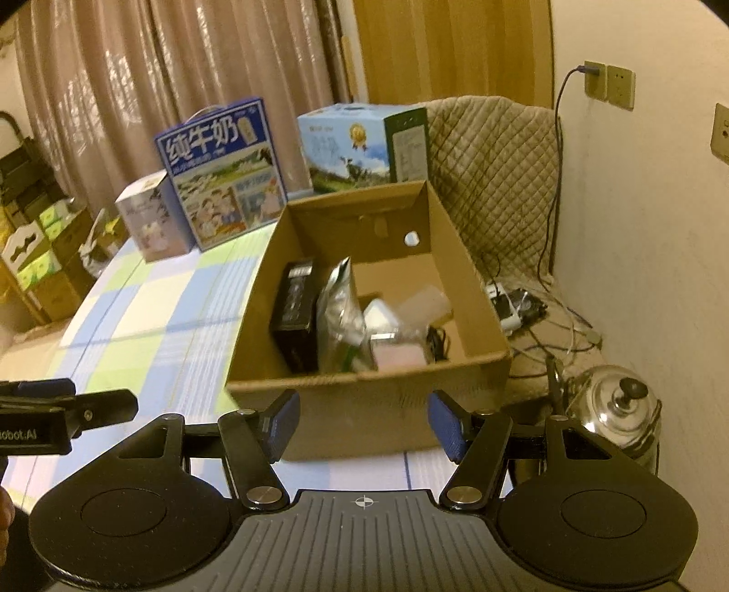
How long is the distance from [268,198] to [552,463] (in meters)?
0.721

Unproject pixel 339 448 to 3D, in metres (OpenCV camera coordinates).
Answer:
(-0.023, 0.123, 0.298)

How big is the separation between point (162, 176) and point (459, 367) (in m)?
0.701

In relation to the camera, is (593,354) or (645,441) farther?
(593,354)

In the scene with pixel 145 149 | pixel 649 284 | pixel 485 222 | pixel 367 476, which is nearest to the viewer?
pixel 367 476

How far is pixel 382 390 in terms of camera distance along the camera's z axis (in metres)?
0.237

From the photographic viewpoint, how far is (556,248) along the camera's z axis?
2.931 feet

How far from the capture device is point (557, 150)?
0.717 meters

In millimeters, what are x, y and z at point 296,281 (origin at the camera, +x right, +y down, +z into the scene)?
(-79, -40, 395)

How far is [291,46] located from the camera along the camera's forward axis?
114.7 centimetres

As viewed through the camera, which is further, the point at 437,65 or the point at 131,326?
the point at 437,65

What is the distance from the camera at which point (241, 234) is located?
0.699m

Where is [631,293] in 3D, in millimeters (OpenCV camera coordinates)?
(597, -47, 588)

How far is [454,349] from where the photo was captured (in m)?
0.398

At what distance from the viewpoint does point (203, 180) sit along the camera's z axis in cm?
59.1

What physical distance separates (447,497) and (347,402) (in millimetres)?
193

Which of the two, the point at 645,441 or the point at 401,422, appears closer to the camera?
the point at 401,422

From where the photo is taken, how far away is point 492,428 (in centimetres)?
8.2

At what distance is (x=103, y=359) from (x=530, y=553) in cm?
66.6

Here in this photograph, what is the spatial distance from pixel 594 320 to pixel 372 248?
0.646 meters

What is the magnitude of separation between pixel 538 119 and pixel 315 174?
22.96 inches

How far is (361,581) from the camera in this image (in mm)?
38

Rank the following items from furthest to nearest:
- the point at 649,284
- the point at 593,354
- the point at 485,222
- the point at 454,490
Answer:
the point at 485,222
the point at 593,354
the point at 649,284
the point at 454,490
